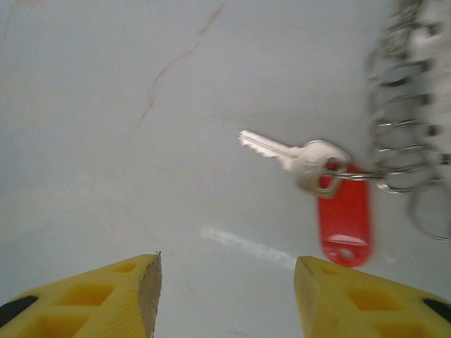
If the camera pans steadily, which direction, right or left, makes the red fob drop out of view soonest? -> left
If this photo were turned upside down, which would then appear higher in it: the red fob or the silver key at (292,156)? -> the red fob
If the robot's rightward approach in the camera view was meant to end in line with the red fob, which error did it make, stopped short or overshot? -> stopped short
